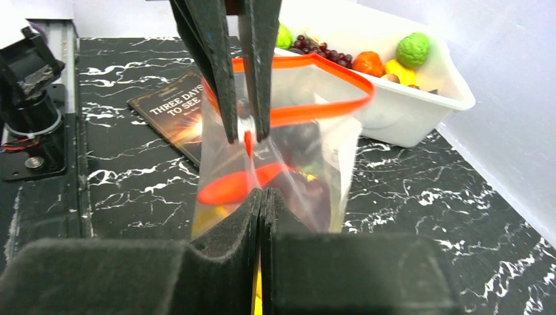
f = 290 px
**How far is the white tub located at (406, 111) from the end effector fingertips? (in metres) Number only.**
0.442

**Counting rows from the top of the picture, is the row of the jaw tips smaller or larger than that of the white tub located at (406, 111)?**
larger

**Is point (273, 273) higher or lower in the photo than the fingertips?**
lower

